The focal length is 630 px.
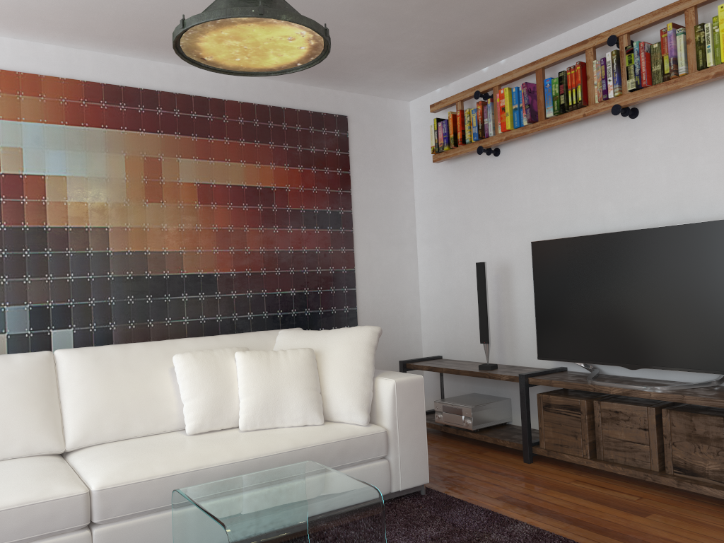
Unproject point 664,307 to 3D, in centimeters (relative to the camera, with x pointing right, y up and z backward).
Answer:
(148, -18, -306)

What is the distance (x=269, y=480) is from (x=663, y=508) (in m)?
1.77

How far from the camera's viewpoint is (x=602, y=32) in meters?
3.53

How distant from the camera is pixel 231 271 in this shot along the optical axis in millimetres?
4061

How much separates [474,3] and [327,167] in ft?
5.30

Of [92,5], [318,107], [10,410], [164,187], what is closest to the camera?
[10,410]

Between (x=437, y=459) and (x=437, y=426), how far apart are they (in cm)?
53

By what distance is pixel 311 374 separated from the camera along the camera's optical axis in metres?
3.01

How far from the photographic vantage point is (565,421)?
339 cm

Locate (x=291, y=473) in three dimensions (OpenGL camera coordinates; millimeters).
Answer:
(-266, -762, -2368)

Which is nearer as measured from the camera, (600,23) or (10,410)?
(10,410)

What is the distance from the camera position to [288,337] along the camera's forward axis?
3.34 metres

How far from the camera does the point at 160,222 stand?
3.82 meters

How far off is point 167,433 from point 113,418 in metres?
0.26

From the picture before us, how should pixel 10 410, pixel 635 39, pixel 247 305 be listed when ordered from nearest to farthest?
pixel 10 410
pixel 635 39
pixel 247 305

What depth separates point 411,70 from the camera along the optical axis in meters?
4.26

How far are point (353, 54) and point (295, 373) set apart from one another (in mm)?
2083

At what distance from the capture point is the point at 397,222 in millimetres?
4852

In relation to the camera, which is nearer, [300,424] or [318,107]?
[300,424]

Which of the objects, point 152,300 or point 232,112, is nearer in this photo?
point 152,300

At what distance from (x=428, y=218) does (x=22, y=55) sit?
9.37ft

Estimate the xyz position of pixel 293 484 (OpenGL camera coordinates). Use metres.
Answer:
(-0.24, -0.76, -2.23)

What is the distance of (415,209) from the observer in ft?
16.2
